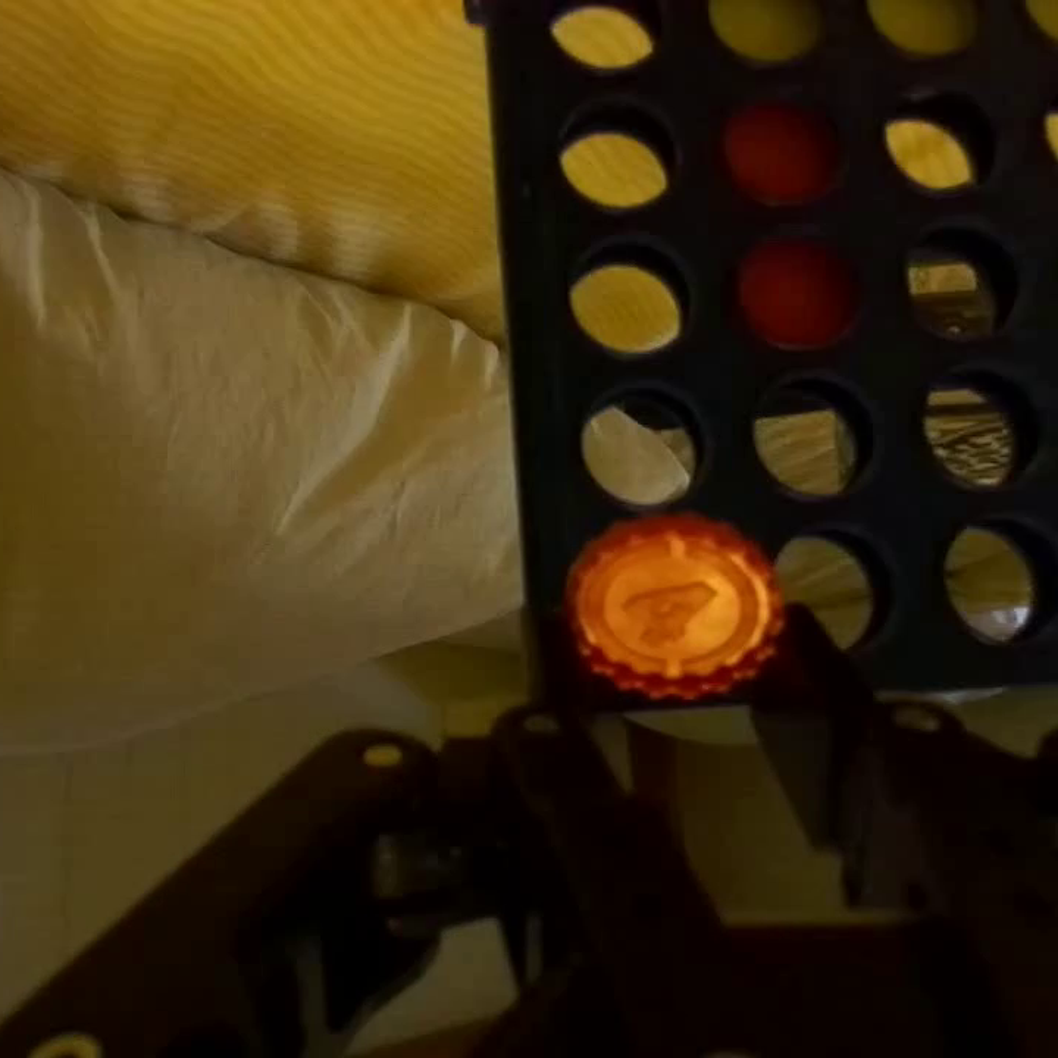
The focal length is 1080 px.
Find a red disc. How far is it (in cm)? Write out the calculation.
Position in the image: (673, 607)
Edges: (569, 624), (780, 594)
Size in the image = sqrt((780 - 569)**2 + (624 - 594)**2) = 213 px
Actual size ~ 3.0 cm
Depth = focal length * actual size / size in the image = 1080 * 3.0 / 213 = 15.2 cm
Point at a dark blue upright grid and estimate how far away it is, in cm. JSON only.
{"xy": [870, 362], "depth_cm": 21.8}
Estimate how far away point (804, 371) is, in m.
0.22
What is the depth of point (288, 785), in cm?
11.5
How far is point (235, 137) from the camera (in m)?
0.42
